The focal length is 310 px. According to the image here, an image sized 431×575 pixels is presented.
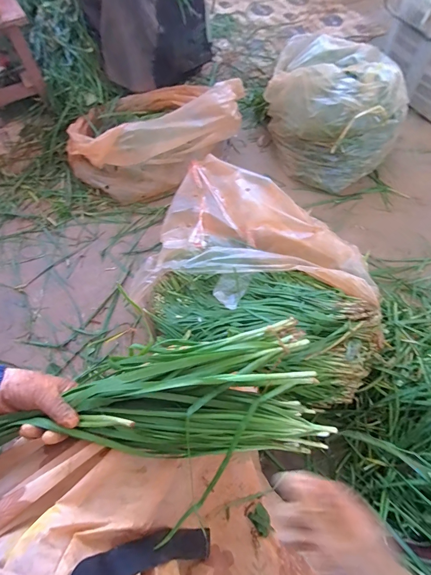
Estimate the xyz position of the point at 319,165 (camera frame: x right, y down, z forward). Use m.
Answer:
(0.354, -0.414, 1.045)

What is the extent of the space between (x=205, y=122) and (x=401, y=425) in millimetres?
1010

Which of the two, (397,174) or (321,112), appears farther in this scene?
(397,174)

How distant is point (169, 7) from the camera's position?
1.072 m

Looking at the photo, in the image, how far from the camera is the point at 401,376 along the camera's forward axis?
2.379ft

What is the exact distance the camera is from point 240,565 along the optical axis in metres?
0.436

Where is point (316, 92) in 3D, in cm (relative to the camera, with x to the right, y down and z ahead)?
(30.5, -59.0, 93.3)

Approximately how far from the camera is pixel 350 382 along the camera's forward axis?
2.131 feet

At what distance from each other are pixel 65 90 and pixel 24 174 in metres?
0.325

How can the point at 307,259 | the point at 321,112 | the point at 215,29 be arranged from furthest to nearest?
the point at 215,29 → the point at 321,112 → the point at 307,259

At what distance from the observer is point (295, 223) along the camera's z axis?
0.853 metres

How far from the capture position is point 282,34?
1401 mm

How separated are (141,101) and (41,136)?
38.6 cm

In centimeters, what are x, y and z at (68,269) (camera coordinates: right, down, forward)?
(-46.3, -5.8, 97.1)

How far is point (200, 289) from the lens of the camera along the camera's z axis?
85.0 centimetres

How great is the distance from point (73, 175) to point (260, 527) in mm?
1133

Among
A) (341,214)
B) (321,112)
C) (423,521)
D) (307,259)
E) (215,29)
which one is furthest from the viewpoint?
(215,29)

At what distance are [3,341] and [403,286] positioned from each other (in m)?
1.167

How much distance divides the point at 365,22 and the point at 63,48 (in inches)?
51.41

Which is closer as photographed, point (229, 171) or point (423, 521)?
point (423, 521)

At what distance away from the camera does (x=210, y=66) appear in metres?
1.276

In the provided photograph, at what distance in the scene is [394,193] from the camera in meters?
1.060

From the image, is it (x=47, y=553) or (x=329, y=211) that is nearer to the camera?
(x=47, y=553)
